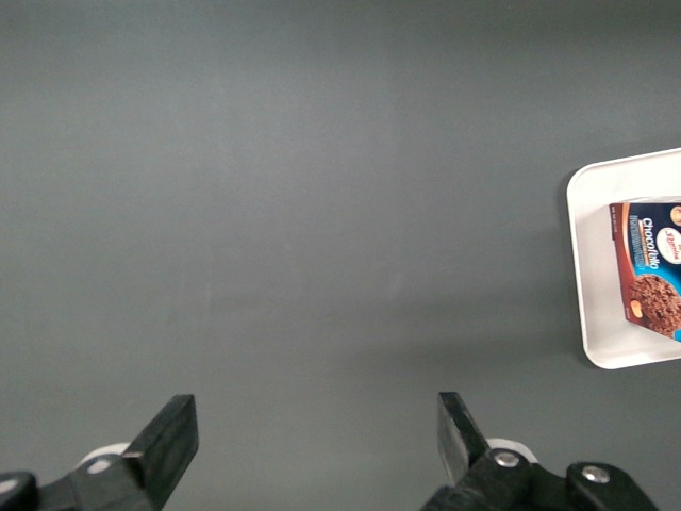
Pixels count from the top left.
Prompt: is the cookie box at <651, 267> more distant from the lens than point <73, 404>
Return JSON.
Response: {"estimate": false}

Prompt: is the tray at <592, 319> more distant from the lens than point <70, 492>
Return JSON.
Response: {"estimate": true}

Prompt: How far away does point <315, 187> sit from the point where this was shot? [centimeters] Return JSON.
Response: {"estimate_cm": 49.4}

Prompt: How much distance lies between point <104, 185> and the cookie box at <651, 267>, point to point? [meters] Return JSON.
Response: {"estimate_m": 0.631}

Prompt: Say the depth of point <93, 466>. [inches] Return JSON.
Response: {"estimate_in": 4.1}

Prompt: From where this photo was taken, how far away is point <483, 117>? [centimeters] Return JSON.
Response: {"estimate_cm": 48.0}

